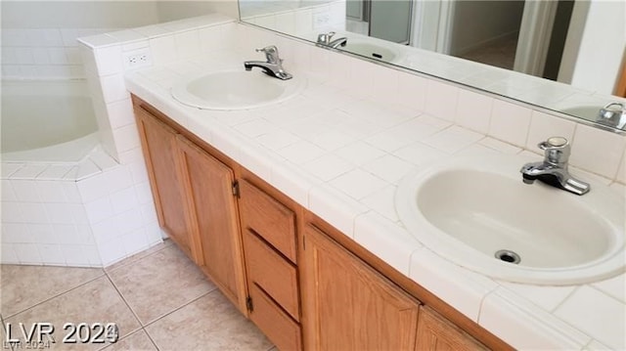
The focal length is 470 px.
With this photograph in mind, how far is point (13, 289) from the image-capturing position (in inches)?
80.7

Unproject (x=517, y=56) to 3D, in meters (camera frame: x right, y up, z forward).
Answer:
(0.54, 0.31, 1.24)

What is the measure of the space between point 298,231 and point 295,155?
0.20m

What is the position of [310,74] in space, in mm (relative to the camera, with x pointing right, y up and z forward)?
(-9, 386, 1801)

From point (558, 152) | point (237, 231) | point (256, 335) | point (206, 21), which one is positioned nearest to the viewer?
point (558, 152)

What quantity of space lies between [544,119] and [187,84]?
1226mm

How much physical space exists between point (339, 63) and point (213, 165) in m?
0.58

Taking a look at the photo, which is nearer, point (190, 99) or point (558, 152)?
point (558, 152)

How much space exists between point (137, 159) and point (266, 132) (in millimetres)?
940

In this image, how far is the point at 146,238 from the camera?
2.26 metres

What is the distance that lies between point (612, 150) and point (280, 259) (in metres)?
0.87

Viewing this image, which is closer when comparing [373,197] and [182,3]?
[373,197]

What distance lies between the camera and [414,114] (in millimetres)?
1430

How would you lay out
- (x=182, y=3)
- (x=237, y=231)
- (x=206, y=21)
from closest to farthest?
(x=237, y=231)
(x=206, y=21)
(x=182, y=3)

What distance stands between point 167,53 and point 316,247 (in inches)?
48.2

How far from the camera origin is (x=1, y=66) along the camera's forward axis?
2.89 metres

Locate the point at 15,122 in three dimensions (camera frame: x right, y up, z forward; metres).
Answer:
(-1.81, 0.32, 2.86)

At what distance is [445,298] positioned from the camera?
84cm

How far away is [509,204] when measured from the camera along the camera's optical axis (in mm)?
1108

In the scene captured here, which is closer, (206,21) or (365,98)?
(365,98)

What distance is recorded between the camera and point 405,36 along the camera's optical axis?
1493 millimetres

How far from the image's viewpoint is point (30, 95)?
287 cm

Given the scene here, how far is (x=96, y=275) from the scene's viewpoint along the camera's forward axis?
2.13m
